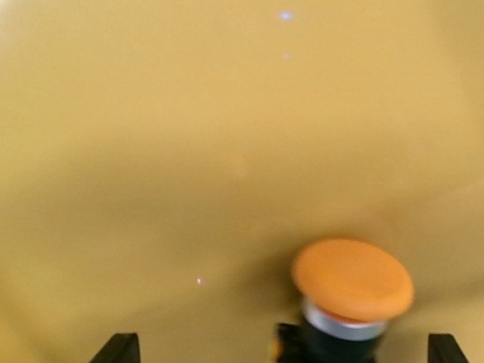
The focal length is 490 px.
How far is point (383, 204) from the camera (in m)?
0.171
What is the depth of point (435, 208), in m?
0.172
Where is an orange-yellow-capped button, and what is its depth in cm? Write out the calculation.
Position in the image: (355, 281)
Edges: (300, 254), (407, 308)
Size in the image = √((407 - 300)² + (308 - 254)²) = 120 px
Physical size ≈ 3.8 cm
Depth = focal length × physical size / size in the image = 490 × 3.8 / 120 = 15.5 cm
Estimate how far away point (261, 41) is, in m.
0.150
